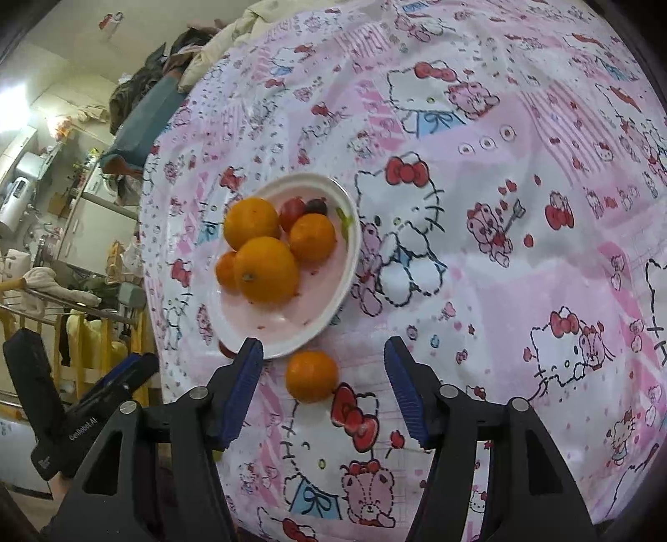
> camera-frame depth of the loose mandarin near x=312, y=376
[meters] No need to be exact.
0.18 m
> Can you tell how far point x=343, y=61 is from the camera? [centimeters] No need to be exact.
28 cm
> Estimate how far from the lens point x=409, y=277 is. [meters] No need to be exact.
0.19 m
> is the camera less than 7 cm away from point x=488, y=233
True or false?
false
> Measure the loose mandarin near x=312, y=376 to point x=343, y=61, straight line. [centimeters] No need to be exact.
41 cm
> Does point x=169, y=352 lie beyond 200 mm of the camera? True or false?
true
